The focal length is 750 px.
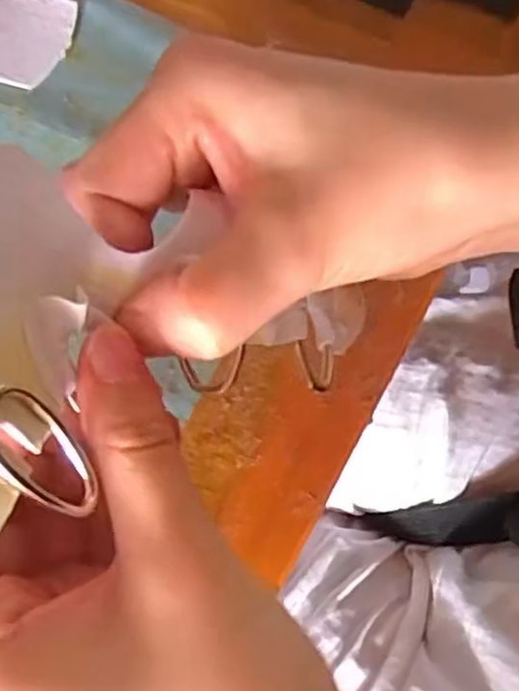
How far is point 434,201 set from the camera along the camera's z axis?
0.592ft

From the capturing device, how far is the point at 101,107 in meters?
0.291

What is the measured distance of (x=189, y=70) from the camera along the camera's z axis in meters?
0.182

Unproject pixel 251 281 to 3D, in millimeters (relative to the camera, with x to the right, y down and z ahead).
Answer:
(-2, -13, 167)

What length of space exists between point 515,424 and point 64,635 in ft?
1.031

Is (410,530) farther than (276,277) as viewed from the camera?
Yes

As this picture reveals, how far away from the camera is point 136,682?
0.135 m

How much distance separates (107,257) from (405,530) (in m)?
0.291

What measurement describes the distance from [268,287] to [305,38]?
17.0cm

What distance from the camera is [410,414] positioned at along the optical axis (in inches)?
15.53

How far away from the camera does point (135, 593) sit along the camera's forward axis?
0.144 metres

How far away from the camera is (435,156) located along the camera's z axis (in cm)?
17.9

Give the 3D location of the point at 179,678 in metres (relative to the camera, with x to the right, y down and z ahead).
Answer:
(-0.015, 0.064, 0.135)

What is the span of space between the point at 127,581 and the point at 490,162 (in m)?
0.125

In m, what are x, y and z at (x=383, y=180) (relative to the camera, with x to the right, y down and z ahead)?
(0.027, -0.035, 0.176)

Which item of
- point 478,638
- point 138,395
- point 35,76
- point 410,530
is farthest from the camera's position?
point 410,530

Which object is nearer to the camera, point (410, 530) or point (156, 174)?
point (156, 174)

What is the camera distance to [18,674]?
13.4cm

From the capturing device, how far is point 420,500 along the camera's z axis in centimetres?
40.3

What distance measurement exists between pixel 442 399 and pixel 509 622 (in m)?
0.116

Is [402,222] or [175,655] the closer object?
[175,655]

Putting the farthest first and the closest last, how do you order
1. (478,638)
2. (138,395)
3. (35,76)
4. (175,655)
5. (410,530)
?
(410,530) → (478,638) → (35,76) → (138,395) → (175,655)

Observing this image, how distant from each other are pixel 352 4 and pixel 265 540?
20.7 centimetres
